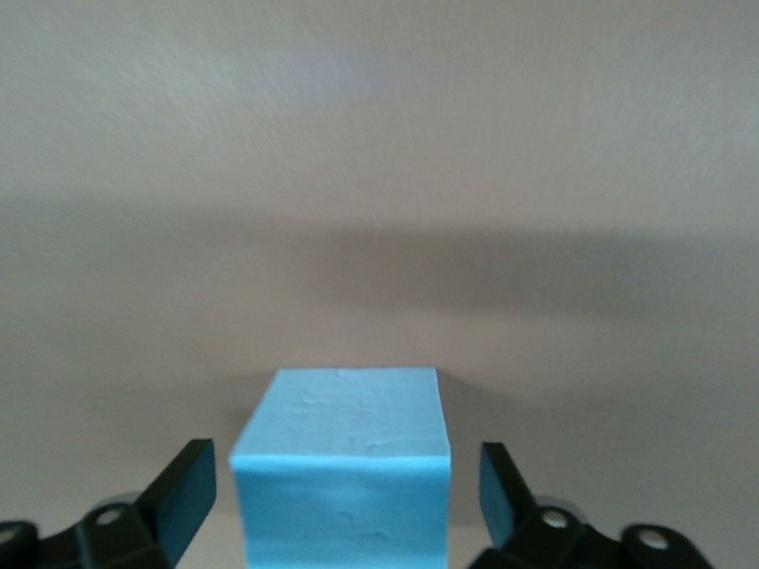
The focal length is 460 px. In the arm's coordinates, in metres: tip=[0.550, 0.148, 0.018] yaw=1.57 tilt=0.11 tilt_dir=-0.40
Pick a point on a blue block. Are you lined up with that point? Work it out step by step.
Blue block: at (342, 475)
Going straight down, the gripper lands at: (352, 453)
Gap right in the image: about 0.002 m
Gap up in the image: about 0.018 m, after correcting for the viewing angle (in raw pixels, the point is below the landing spot)
Image right, in the arm's axes = (cos(yaw), sin(yaw)) = (cos(1.57), sin(1.57)) = (0.001, 1.000)
Image up, in the arm's axes = (-sin(yaw), cos(yaw)) = (-1.000, 0.001)
Move = gap right * image right + gap up * image up = 0.002 * (0.001, 1.000) + 0.018 * (-1.000, 0.001) = (-0.018, 0.002) m
New position = tip + move = (0.550, 0.148) + (-0.018, 0.002) = (0.532, 0.150) m
Distance to move = sqrt((-0.018)^2 + 0.002^2) = 0.018 m
Lined up (within 0.02 m)? 0.018 < 0.02, so yes
